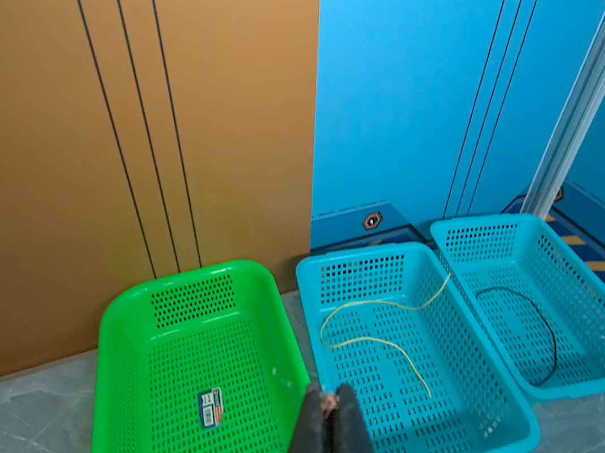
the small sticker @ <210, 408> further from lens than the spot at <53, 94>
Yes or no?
Yes.
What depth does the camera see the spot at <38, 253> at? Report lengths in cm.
Roughly 57.0 centimetres from the viewpoint.
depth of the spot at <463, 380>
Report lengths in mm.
Around 614 millimetres.
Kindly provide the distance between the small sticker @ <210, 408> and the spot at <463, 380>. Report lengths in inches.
They're about 15.5 inches apart.
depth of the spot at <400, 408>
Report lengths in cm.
Roughly 60.3 centimetres from the viewpoint.
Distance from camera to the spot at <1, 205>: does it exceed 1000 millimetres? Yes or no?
No.
